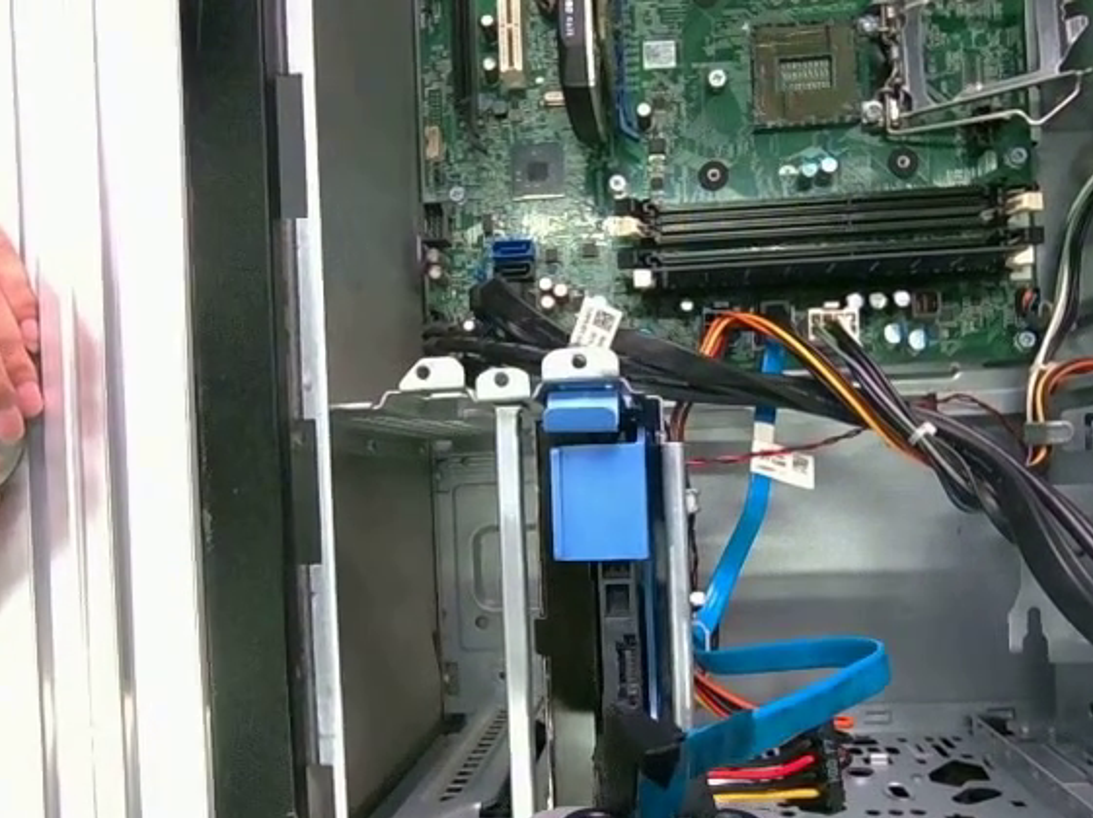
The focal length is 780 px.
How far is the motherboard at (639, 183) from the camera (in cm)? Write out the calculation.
Real size ~ 24.2 cm
Edges: (423, 183), (1033, 183)
Size in the image = 1033 - 423 = 610 px
Depth = focal length * real size / size in the image = 780 * 24.2 / 610 = 30.9 cm
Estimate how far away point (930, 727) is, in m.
0.32
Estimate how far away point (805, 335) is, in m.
0.29
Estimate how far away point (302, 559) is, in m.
0.17
